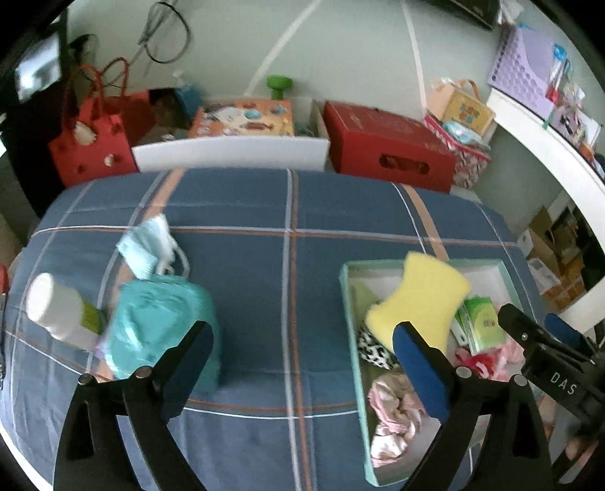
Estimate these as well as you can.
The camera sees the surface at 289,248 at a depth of 28.4 cm.
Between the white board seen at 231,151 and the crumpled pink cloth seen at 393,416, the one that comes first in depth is the crumpled pink cloth.
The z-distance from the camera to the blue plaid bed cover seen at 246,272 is 25.8 cm.
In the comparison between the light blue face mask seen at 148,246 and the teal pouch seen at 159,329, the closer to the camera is the teal pouch.
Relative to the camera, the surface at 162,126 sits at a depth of 44.3 cm.
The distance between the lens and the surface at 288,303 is 24.2 cm.
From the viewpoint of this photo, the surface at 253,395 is 18.4 cm away.
